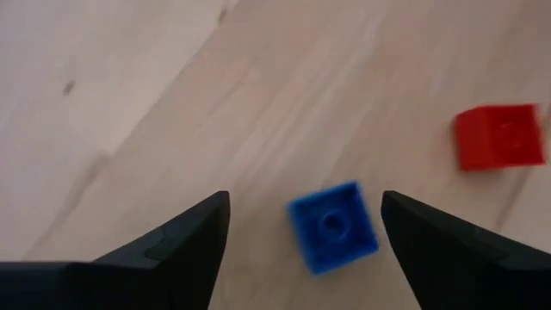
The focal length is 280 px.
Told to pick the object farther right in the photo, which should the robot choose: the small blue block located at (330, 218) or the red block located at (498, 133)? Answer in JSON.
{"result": "the red block"}
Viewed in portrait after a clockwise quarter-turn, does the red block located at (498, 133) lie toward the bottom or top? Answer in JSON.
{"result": "bottom"}
